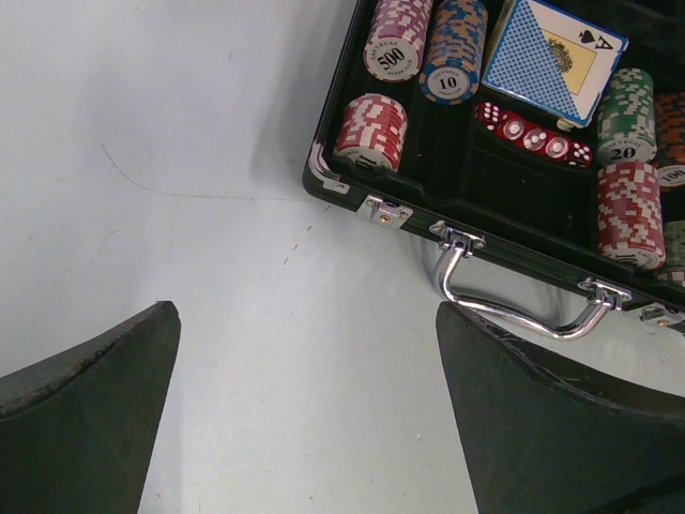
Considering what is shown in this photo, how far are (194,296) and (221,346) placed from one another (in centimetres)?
3.1

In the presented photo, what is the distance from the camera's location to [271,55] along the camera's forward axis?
12.53 inches

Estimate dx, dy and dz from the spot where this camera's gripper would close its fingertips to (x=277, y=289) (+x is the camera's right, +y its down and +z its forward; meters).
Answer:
(-0.024, 0.001, 0.112)

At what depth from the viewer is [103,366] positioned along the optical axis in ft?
0.305

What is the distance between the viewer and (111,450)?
9.7 centimetres

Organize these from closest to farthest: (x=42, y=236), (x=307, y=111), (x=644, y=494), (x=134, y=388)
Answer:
(x=644, y=494) → (x=134, y=388) → (x=42, y=236) → (x=307, y=111)

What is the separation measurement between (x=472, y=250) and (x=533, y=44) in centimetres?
17.0

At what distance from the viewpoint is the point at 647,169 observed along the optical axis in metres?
0.324

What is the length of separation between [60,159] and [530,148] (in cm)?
30.3

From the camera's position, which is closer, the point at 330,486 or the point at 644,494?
the point at 644,494

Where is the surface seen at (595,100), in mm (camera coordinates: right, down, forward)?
(182, -113, 344)

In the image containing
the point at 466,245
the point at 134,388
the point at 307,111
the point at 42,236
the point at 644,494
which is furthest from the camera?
the point at 307,111

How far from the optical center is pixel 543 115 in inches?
13.47

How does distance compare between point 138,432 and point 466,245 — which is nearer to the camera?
point 138,432

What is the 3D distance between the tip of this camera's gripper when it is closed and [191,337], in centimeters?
11.3

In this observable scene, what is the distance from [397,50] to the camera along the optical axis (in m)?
0.304

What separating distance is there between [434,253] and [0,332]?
0.246 metres

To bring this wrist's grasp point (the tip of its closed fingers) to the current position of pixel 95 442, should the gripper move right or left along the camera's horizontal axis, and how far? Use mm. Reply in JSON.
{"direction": "left", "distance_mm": 37}

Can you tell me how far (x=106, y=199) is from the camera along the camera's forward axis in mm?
247

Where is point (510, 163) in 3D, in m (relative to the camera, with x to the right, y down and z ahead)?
(0.119, -0.067, 0.337)

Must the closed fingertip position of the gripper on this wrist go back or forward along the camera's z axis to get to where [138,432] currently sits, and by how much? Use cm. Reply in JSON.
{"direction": "back", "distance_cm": 3.7}

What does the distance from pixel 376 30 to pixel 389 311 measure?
0.182 meters

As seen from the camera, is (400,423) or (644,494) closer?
(644,494)

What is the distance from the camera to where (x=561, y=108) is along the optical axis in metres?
0.342

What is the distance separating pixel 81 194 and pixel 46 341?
8.2cm

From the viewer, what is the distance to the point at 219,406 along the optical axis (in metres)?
0.229

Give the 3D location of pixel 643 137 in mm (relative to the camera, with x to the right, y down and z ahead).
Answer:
(211, -84, 337)
